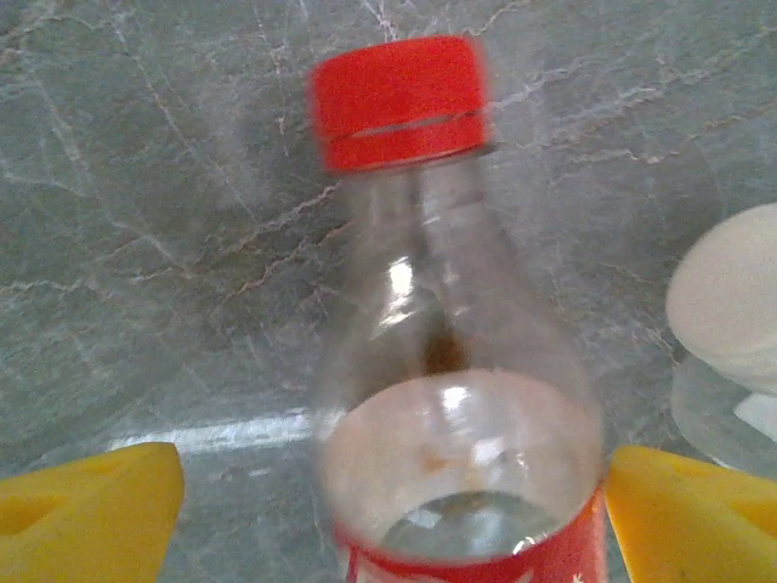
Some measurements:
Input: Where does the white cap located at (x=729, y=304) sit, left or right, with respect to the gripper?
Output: Right.
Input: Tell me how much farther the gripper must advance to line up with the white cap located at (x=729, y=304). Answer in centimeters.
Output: About 2.3 cm.
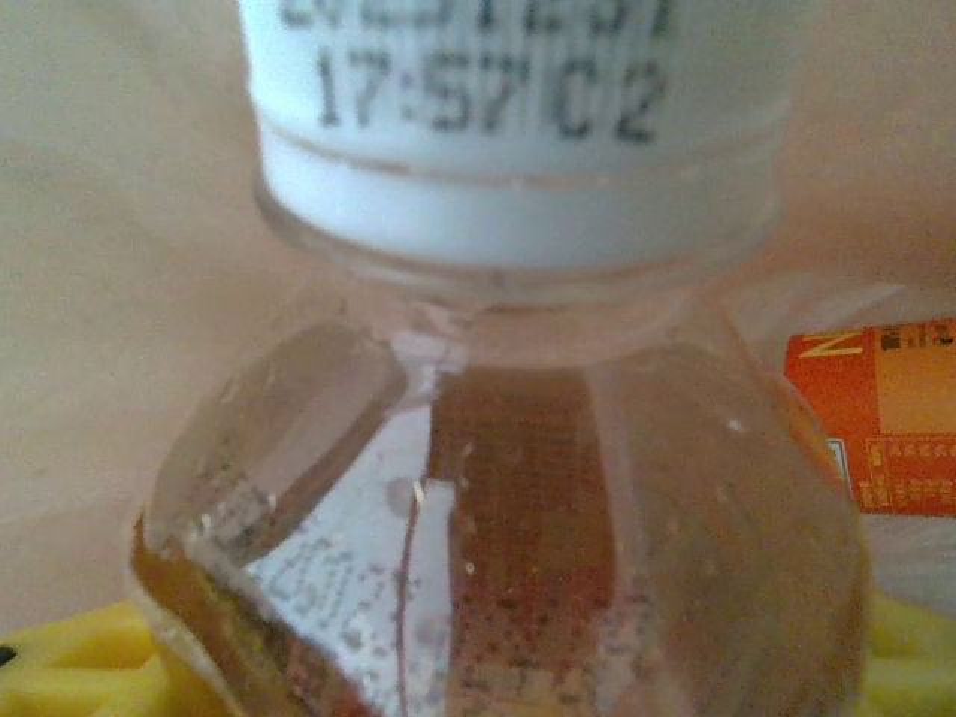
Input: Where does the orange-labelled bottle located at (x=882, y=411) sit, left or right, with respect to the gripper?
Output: Right.
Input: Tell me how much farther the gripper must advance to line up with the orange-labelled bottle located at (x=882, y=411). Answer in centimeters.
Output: About 7.9 cm.
